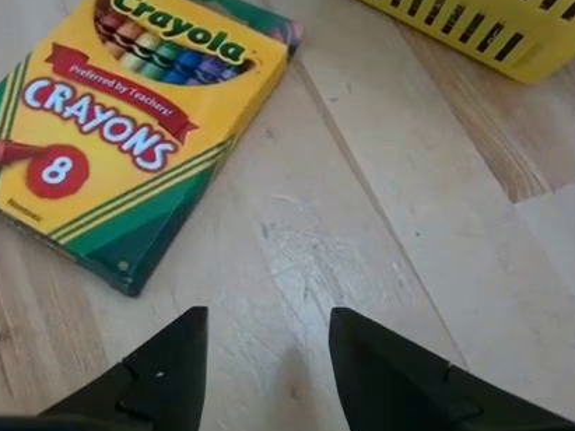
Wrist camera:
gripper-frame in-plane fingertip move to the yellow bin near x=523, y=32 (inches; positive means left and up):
[-3, 3]
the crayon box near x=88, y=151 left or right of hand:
left
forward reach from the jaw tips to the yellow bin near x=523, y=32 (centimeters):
7
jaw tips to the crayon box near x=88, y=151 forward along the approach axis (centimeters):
4
